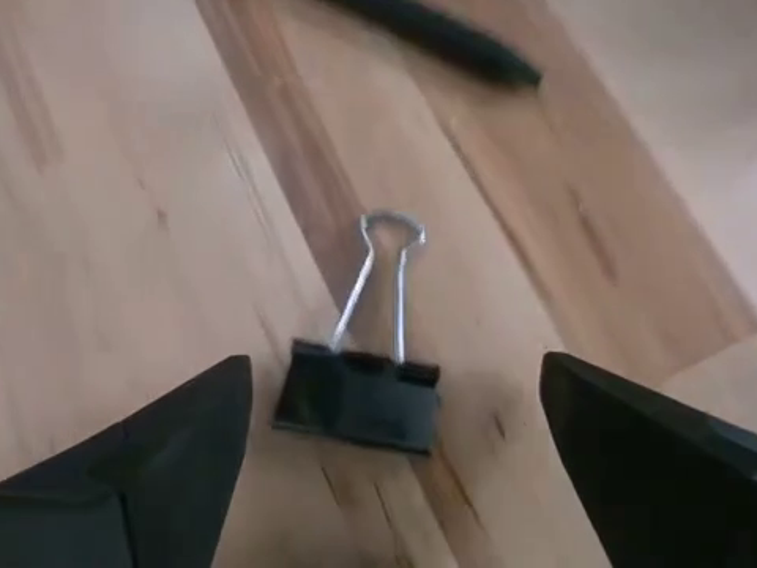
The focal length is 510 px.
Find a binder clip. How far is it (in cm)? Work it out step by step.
Position in the image: (358, 396)
Endpoints: (351, 441), (396, 213)
Apparent size = √((396 - 351)² + (441 - 213)²) = 232 px
True size ≈ 5.4 cm
Depth = focal length × true size / apparent size = 510 × 5.4 / 232 = 11.9 cm
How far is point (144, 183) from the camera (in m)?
0.130
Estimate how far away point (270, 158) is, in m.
0.130
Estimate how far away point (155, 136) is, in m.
0.132
